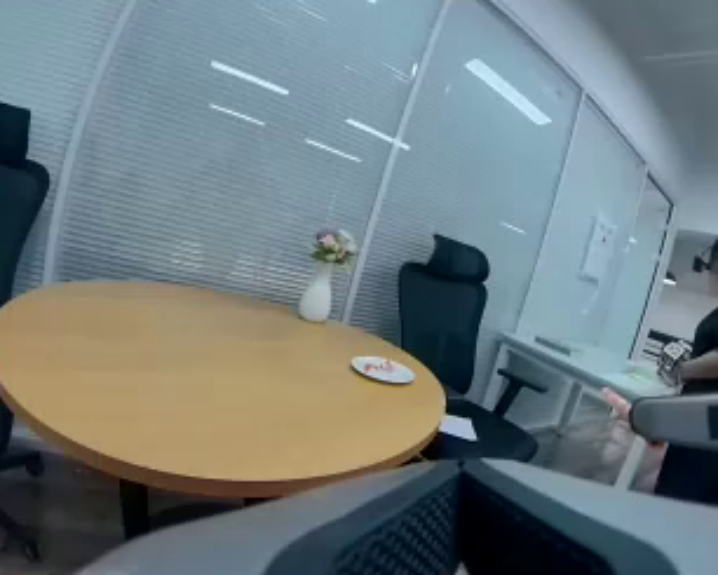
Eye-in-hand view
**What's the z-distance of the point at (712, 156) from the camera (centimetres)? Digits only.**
220.5

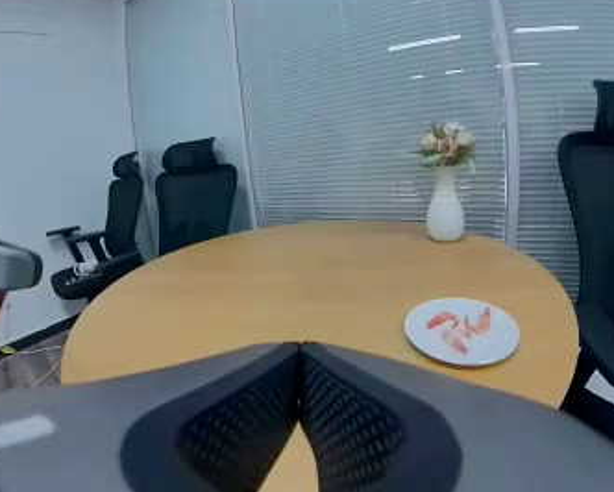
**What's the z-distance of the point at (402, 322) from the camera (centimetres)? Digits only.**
39.8

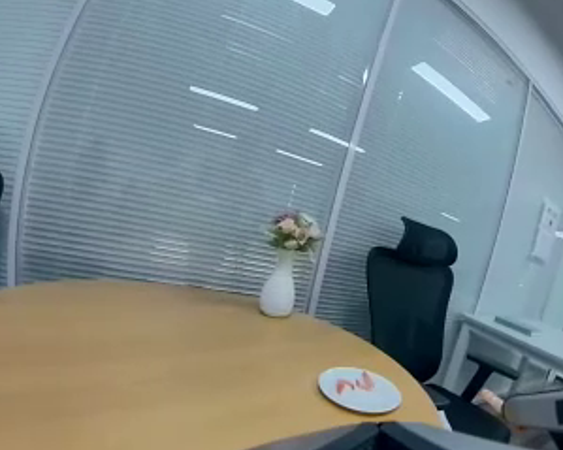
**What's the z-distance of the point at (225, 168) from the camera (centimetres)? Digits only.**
97.7

